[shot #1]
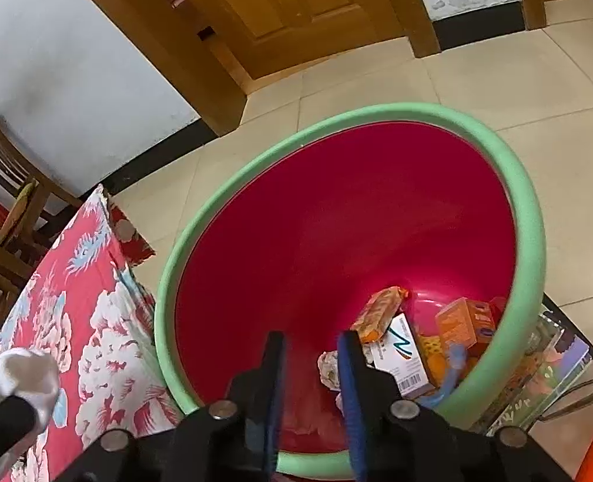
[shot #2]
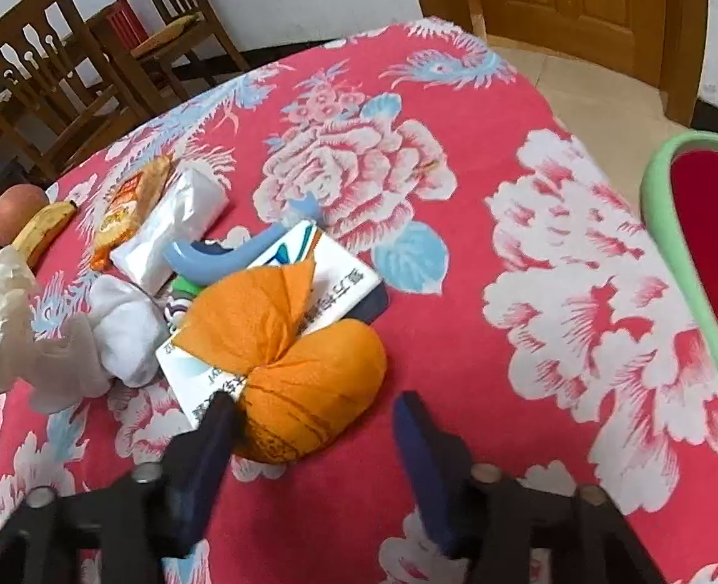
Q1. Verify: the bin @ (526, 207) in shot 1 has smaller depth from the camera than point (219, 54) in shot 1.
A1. Yes

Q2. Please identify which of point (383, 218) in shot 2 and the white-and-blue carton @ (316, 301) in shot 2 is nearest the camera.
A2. the white-and-blue carton @ (316, 301) in shot 2

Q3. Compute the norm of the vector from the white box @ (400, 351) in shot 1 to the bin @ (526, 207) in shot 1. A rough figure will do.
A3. 24 cm

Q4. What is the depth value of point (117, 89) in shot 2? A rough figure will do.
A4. Roughly 88 cm.

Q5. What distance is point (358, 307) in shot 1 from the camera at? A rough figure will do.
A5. I'd estimate 42 cm.

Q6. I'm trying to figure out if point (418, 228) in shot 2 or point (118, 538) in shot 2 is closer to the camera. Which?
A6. Point (118, 538) in shot 2, by the look of it.

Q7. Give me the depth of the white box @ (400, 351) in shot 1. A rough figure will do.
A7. Looks like 34 cm.

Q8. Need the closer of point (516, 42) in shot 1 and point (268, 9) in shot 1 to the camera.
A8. Point (516, 42) in shot 1, by the look of it.

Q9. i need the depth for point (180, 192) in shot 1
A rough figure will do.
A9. I'd say 146 cm.

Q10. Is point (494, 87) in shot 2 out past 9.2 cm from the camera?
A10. Yes

